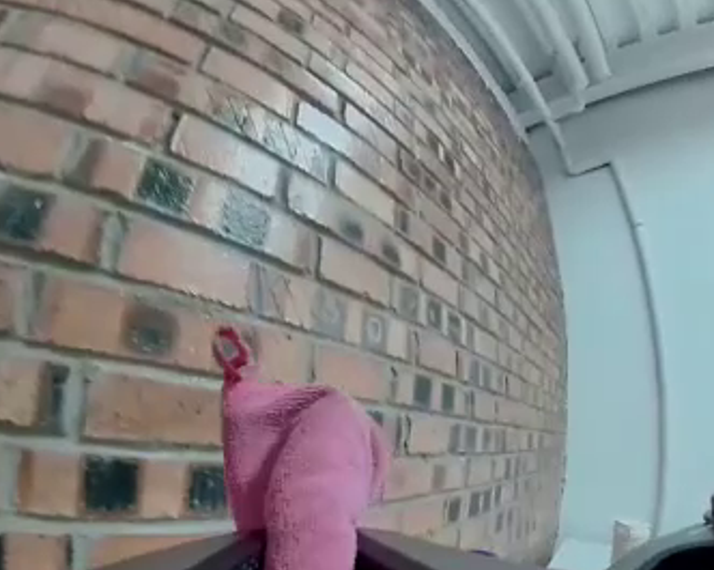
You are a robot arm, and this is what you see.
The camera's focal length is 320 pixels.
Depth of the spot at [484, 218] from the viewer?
78.2 cm.
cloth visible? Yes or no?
Yes.
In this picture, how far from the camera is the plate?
No plate in view, so I can't say.
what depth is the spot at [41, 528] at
10.9 cm.
